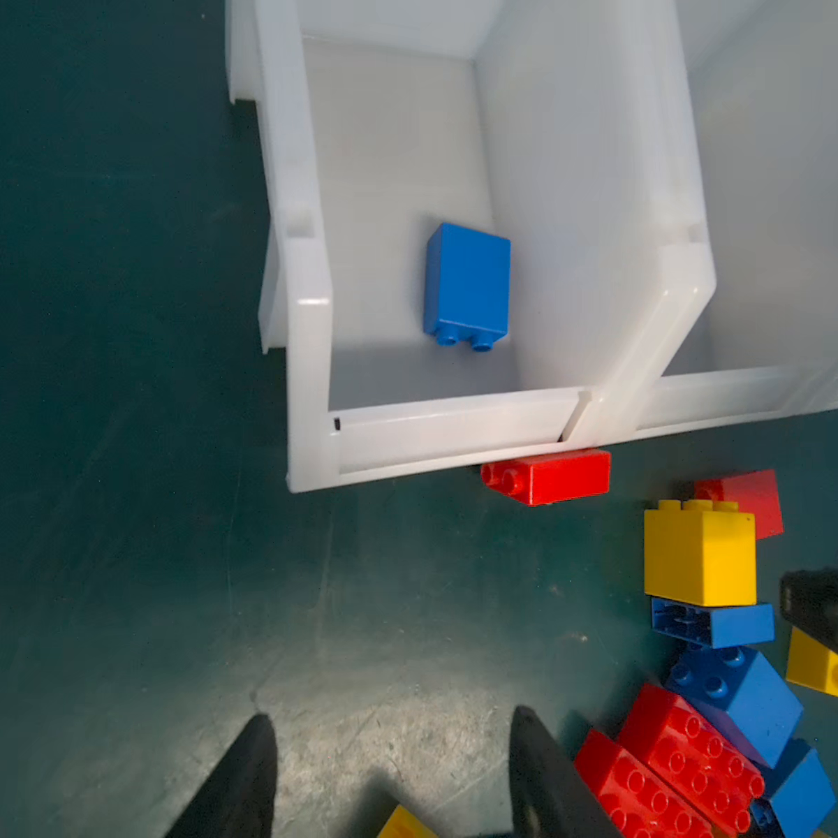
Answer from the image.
Moving the blue brick at (465, 254) over to the yellow brick at (698, 533) requires a horizontal shift in the frame to the right.
The correct sideways move for the gripper to avoid the long red lego at (665, 734) is to the left.
Sliding the long red lego at (665, 734) over to the blue brick at (465, 254) would move it in the image in this vertical direction: up.
